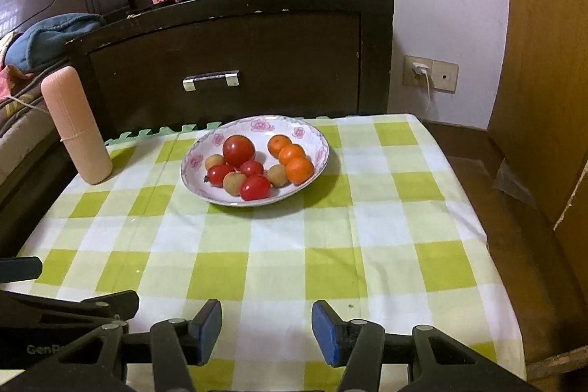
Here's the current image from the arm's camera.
(1) the big red tomato at pixel 239,149 how wide
Give it in cm.
Solution: 4.0
(2) What's the range from the camera to the big red tomato at pixel 239,149? Give it in cm.
Solution: 36.3
(3) Measure the wall socket at pixel 444,72 to the big red tomato at pixel 239,149, straight line. Give it in cm.
Solution: 73.4
